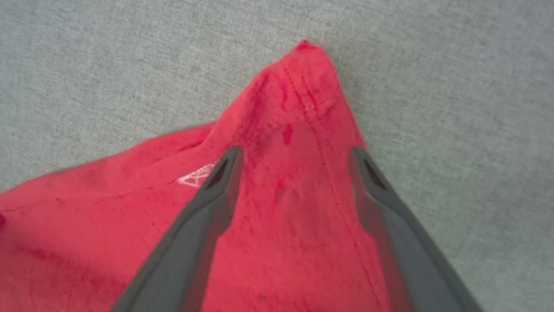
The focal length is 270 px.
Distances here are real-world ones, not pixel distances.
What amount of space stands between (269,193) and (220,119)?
4.3cm

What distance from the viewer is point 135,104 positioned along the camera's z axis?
137 millimetres

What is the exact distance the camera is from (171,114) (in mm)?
135

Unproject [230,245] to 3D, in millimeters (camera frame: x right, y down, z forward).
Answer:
(-23, 45, 139)

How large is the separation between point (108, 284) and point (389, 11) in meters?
0.206

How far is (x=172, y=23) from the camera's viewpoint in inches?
5.01

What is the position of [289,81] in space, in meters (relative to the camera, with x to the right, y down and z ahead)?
(0.005, -0.033, 0.114)

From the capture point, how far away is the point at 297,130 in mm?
120

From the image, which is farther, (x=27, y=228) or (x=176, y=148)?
(x=27, y=228)

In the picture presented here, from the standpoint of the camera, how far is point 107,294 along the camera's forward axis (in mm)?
155

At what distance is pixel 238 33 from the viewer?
12.3 cm

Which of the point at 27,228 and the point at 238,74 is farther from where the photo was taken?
the point at 27,228

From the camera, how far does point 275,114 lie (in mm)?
120

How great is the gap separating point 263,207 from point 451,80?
4.20 inches

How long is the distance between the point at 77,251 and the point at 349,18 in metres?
0.194

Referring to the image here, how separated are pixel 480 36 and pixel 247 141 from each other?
0.385ft

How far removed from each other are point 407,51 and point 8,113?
21.7cm

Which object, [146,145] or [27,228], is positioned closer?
[146,145]

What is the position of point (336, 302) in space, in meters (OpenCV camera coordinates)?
(0.031, 0.075, 0.138)

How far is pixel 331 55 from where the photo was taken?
11.9 centimetres

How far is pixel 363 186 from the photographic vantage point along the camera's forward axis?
3.31 inches
